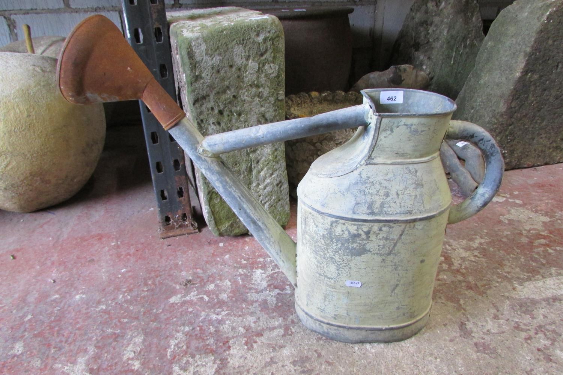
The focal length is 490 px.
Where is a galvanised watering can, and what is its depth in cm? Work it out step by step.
Position in the image: (337, 194)
Opposite edges: (64, 49), (439, 254)
Size in pixels = sqrt((439 - 64)^2 + (254 - 49)^2) = 427 px
Actual size: about 58.3 cm
Distance from the camera = focal length * actual size / size in pixels = 490 * 58.3 / 427 = 66.9 cm
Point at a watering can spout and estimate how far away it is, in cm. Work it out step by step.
Position in the image: (131, 80)
Opposite edges: (66, 42), (295, 244)
Size in pixels = sqrt((295 - 66)^2 + (244 - 42)^2) = 305 px
Actual size: about 40.5 cm
Distance from the camera = focal length * actual size / size in pixels = 490 * 40.5 / 305 = 65.1 cm
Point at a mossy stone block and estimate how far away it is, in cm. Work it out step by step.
Position in the image: (233, 98)
Opposite edges: (218, 9), (246, 231)
Size in pixels = sqrt((246 - 218)^2 + (231 - 9)^2) = 224 px
Actual size: about 41.4 cm
Distance from the camera = focal length * actual size / size in pixels = 490 * 41.4 / 224 = 90.6 cm
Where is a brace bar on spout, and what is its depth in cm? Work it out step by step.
Position in the image: (282, 131)
Opposite edges: (197, 150), (363, 114)
Size in pixels = sqrt((363 - 197)^2 + (150 - 114)^2) = 170 px
Actual size: about 22.6 cm
Distance from the camera = focal length * actual size / size in pixels = 490 * 22.6 / 170 = 65.1 cm
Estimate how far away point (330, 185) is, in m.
0.660
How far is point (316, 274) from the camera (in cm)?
71.6
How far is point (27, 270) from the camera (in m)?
0.930
